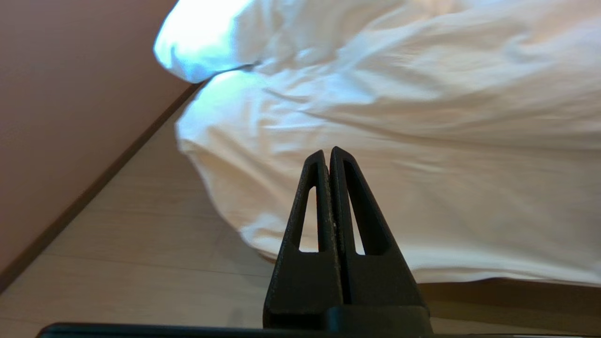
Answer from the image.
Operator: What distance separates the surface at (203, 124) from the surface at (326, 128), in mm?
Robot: 185
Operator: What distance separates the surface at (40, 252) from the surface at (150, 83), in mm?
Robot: 871
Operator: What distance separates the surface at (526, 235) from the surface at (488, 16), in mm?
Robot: 312
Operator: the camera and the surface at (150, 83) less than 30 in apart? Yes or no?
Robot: No
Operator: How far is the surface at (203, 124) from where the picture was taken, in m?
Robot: 0.463
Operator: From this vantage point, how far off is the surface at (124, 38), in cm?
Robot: 130.2
